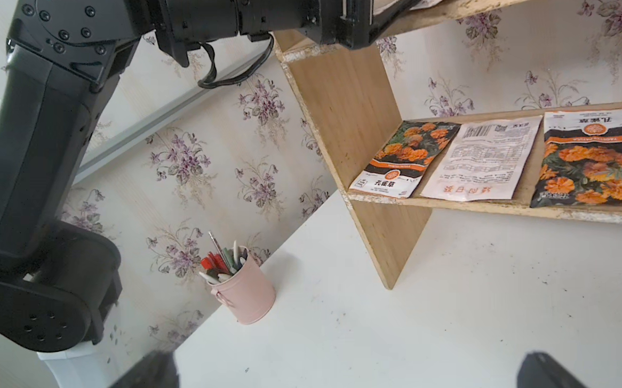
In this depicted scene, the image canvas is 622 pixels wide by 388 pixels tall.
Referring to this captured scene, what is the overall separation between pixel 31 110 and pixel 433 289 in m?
0.569

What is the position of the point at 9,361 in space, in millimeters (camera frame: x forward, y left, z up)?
(697, 523, -269)

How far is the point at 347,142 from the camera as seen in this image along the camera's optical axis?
1.764ft

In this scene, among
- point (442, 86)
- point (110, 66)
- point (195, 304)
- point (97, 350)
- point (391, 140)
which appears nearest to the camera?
point (110, 66)

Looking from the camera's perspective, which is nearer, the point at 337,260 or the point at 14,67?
the point at 14,67

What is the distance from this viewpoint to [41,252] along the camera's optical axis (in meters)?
0.337

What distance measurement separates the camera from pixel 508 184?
0.392 m

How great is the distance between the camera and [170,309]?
0.849 meters

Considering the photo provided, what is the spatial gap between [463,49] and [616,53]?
0.802 ft

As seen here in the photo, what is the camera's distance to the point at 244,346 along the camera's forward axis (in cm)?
71.5

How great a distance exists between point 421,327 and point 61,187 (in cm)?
50.0

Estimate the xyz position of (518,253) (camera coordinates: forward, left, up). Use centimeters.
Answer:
(58.1, -34.8, -9.1)

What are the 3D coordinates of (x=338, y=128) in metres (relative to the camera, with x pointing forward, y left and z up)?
(0.524, -0.043, 0.092)

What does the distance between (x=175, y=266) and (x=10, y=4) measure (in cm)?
52.8

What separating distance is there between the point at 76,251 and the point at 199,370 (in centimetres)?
44.7

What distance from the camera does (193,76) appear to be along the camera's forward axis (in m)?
0.782

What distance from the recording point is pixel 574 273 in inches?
20.13

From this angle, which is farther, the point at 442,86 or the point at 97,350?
the point at 442,86

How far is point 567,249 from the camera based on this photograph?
54.4 cm

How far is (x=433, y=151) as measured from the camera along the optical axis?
1.691 feet

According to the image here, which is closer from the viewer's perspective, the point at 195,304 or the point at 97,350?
the point at 97,350

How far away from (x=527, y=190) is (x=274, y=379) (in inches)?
19.04

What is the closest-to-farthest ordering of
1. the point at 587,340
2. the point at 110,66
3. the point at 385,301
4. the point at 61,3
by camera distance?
the point at 61,3
the point at 110,66
the point at 587,340
the point at 385,301
